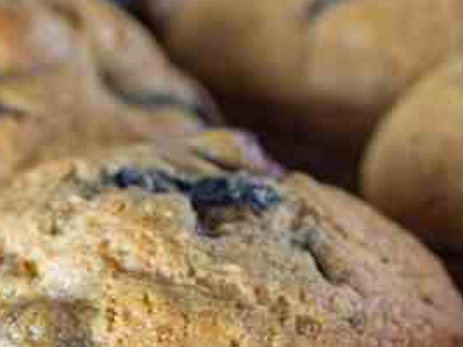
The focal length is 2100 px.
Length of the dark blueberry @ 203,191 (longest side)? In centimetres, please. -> 2.1 cm.
